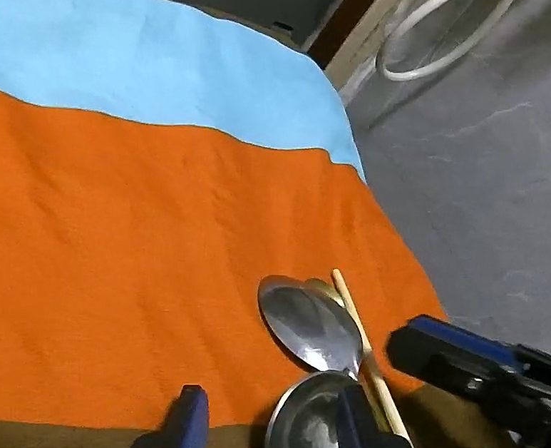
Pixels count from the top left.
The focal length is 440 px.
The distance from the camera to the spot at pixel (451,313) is 750 mm.
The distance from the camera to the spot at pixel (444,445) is 166 mm.
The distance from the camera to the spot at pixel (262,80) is 302 mm.
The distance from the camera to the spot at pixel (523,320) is 633 mm.
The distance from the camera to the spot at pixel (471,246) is 734 mm.
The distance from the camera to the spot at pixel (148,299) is 140 mm.
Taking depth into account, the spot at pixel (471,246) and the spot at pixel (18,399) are 767 mm apart.
